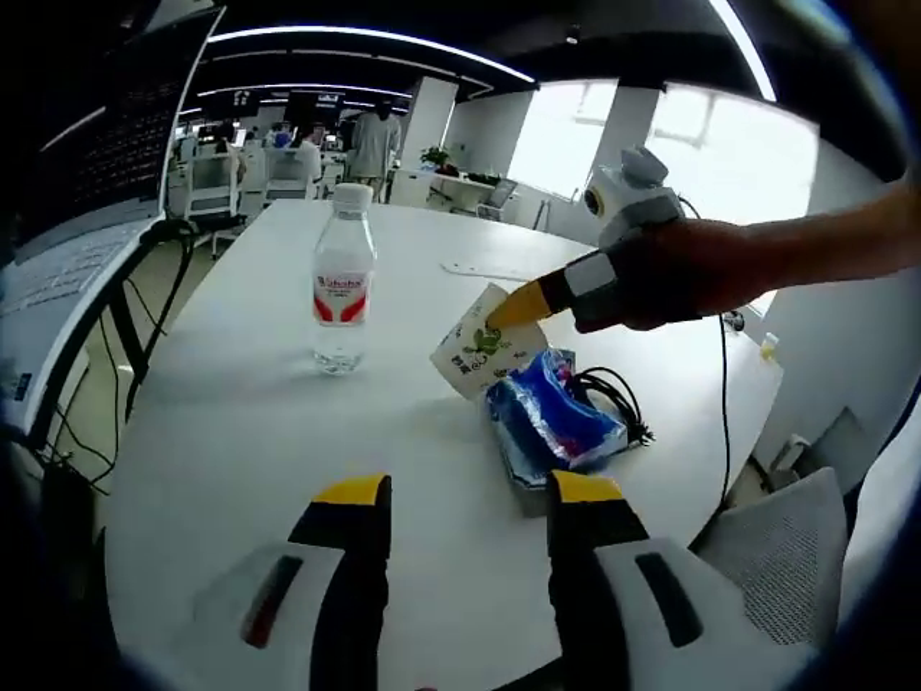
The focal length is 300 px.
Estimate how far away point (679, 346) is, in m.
0.632
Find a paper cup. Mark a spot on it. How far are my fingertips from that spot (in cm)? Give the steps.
Where the fingertips would meet: pixel (463, 460), depth: about 12.4 cm
Paper cup: pixel (475, 356), depth: about 23.3 cm
Forward = object depth - fingertip depth = 23.3 - 12.4 = 10.9 cm
Right of the fingertips: about 0.7 cm
Down from the fingertips: about -4.1 cm
Distance = sqrt(forward^2 + right^2 + down^2) = sqrt(10.9^2 + 0.7^2 + (-4.1)^2) = 11.7 cm
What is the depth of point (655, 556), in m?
0.046
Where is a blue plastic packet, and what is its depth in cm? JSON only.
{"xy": [544, 431], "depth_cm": 25.9}
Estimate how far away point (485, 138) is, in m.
4.663
